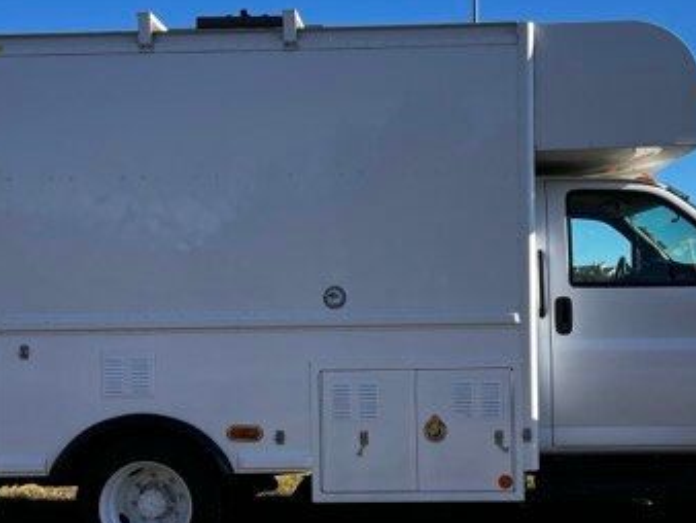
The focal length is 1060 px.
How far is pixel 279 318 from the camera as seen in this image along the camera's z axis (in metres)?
5.61

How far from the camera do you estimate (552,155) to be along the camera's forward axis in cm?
587

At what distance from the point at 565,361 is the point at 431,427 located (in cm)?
86

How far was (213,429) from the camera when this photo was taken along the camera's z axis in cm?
564

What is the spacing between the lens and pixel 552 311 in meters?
5.85

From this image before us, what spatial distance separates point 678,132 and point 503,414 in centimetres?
176

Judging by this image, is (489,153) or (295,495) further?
(295,495)

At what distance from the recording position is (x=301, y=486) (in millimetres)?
6432

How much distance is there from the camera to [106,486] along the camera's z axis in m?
5.70

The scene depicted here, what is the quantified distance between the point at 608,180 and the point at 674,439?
4.92ft

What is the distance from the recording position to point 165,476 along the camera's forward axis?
5.78 meters

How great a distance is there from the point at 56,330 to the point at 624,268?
3.11 metres

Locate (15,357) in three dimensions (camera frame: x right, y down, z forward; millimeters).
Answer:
(-1758, 509, 5682)

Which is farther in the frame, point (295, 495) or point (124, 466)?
point (295, 495)

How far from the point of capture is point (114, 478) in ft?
18.8

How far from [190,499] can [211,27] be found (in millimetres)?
2523

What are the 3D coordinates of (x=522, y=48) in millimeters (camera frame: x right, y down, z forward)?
(916, -1119, 5615)

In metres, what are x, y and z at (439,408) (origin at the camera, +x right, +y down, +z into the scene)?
(0.48, 0.78, 5.58)

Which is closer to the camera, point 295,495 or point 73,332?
point 73,332

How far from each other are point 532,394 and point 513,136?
4.45ft

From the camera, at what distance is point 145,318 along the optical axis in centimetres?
563
